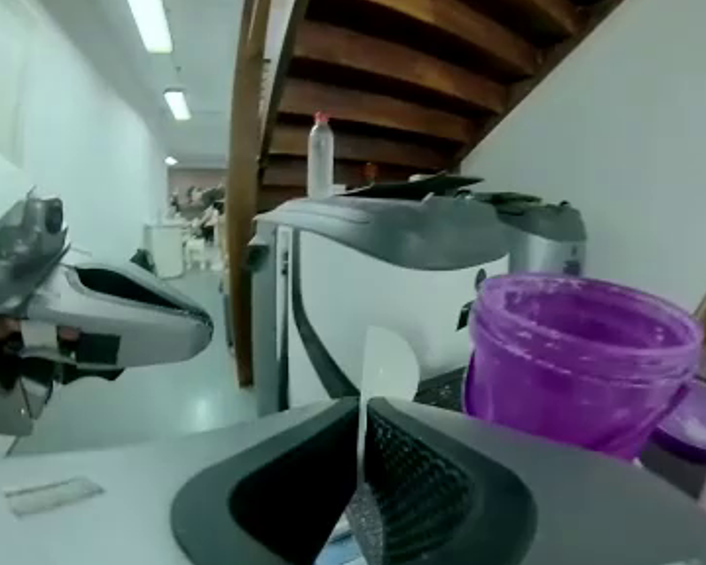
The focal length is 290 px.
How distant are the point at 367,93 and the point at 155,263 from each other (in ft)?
11.89

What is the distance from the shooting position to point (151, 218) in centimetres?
369.0

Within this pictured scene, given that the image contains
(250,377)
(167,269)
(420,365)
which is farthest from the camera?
(167,269)

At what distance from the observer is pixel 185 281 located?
357.1 centimetres

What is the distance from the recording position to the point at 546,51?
1.03 m

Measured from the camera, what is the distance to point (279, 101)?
1084 millimetres

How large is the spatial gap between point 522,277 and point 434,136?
4.934 feet

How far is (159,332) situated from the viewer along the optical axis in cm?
14.7

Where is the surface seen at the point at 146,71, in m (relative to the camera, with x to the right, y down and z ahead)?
(-2.405, -2.330, 2.517)

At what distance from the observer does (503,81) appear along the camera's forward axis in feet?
4.07

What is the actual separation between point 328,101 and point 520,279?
1273 millimetres

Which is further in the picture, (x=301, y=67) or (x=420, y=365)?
(x=301, y=67)

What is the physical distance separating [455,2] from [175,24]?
2.36 meters

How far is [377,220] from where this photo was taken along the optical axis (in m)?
0.51

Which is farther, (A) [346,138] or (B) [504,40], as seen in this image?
(A) [346,138]

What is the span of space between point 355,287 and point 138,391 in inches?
72.12

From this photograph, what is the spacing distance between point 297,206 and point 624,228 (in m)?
1.31

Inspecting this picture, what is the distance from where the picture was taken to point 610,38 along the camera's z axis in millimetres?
763

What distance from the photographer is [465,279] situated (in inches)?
21.58

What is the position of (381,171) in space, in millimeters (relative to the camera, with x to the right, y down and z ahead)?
(171, -678, 1729)

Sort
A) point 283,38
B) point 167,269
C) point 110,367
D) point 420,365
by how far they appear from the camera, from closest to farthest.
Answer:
point 110,367 < point 420,365 < point 283,38 < point 167,269

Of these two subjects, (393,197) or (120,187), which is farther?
(120,187)

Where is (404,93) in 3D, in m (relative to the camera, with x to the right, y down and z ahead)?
(0.242, -0.900, 1.234)
